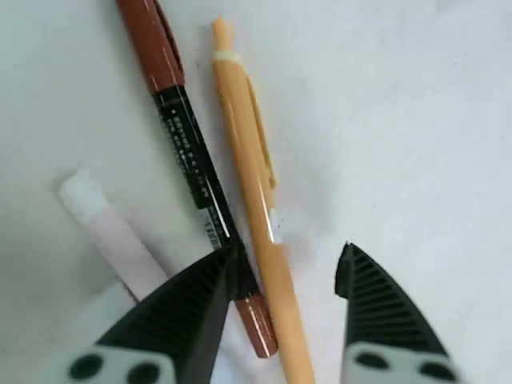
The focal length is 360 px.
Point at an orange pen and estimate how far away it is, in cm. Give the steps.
Pixel: (249, 175)
Opposite edges: (245, 204), (273, 198)
Apparent span = √((273 - 245)² + (204 - 198)²) = 29 px
Real span ≈ 1.1 cm
Distance from the camera = focal length · real span / apparent span = 360 · 1.1 / 29 = 13.7 cm
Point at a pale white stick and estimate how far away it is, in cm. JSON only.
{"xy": [104, 224], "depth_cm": 13.8}
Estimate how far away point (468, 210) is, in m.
0.157
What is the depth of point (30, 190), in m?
0.134
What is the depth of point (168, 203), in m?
0.142
